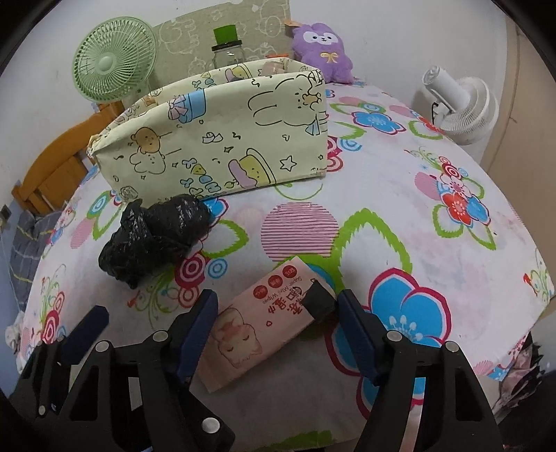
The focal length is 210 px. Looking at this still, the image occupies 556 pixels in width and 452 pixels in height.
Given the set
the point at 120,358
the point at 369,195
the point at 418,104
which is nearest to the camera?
the point at 120,358

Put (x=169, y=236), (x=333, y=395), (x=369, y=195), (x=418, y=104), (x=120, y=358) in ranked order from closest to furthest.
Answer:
1. (x=120, y=358)
2. (x=333, y=395)
3. (x=169, y=236)
4. (x=369, y=195)
5. (x=418, y=104)

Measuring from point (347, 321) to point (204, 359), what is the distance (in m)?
0.08

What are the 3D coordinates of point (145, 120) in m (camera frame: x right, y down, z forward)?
(-0.091, -0.082, 0.112)

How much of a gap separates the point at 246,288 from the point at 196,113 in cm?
12.3

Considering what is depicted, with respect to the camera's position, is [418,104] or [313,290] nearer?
[313,290]

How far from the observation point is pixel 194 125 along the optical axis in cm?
12.8

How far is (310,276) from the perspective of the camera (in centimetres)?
12.4

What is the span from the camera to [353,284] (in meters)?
0.13

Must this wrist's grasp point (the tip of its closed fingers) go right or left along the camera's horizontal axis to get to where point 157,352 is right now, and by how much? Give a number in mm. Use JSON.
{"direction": "left", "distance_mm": 45}

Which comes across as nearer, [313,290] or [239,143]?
[313,290]

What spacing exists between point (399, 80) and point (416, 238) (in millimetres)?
732

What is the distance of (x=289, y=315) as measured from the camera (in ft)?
0.36

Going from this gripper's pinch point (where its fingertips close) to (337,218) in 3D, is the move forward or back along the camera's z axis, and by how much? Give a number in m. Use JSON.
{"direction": "forward", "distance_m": 0.029}

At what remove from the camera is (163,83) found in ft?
1.48

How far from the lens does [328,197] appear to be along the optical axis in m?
0.17

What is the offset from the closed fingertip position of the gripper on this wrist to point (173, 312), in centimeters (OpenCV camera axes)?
(-7.2, 1.5, 0.0)

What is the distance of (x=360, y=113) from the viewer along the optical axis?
10.89 inches

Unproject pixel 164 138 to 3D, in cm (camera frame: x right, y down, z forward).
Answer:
(-8.2, -7.3, 13.0)

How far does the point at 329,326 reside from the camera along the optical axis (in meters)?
0.11

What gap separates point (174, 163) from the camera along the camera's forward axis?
0.15 meters

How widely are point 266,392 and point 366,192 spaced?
0.549 feet

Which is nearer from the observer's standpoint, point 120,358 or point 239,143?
point 120,358

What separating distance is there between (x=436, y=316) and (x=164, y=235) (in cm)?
19.1

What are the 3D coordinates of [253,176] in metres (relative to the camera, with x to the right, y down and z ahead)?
(-0.019, -0.051, 0.173)

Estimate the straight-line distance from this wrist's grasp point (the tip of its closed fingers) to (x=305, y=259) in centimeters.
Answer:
3.1
